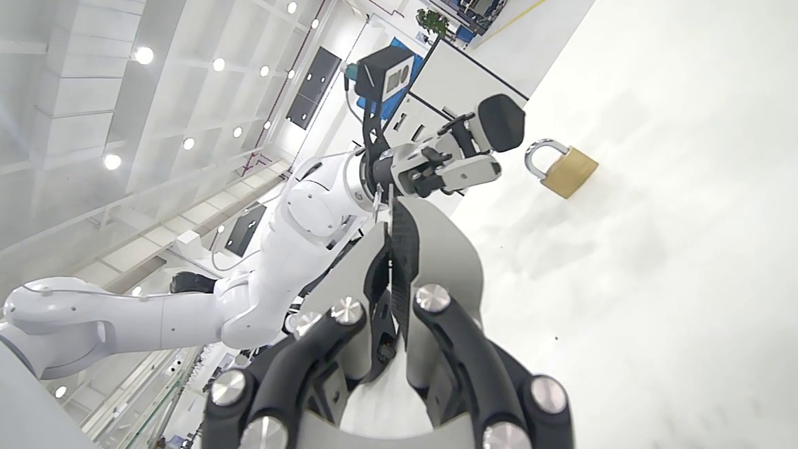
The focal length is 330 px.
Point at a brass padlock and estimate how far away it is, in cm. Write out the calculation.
Location: (572, 167)
Edge pixels: (544, 185), (568, 147)
Size in the image = sqrt((568 - 544)^2 + (185 - 147)^2) = 45 px
Actual size: about 4.1 cm
Depth = focal length * actual size / size in the image = 330 * 4.1 / 45 = 30.1 cm
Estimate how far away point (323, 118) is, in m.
6.008
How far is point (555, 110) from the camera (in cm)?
44.5
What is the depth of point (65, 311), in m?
0.429
